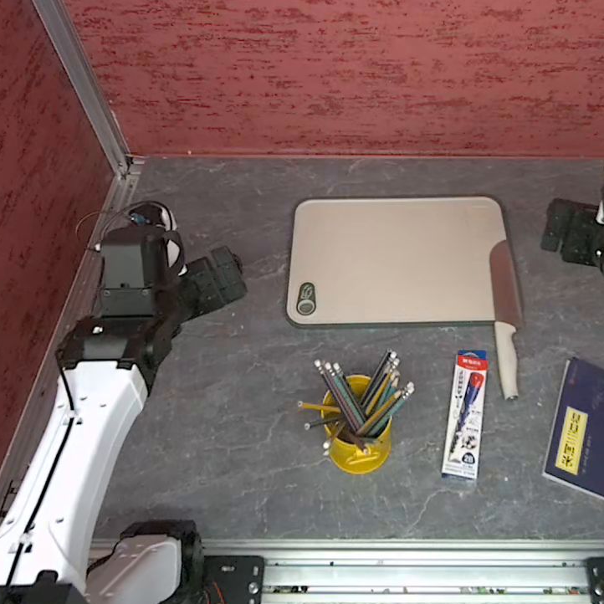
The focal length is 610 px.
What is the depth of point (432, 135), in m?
1.227
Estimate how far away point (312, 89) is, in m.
1.137
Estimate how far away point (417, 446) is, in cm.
87.3
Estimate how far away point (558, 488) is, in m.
0.837
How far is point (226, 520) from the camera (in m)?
0.809
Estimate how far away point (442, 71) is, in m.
1.106
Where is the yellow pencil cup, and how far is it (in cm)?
(347, 453), 78.3 cm
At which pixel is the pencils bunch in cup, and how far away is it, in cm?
(358, 422), 81.6 cm
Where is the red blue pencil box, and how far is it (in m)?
(468, 391), 0.906 m
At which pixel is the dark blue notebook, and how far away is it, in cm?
(597, 443), 87.0 cm
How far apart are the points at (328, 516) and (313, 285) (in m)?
0.361
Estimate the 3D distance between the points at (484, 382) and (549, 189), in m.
0.442
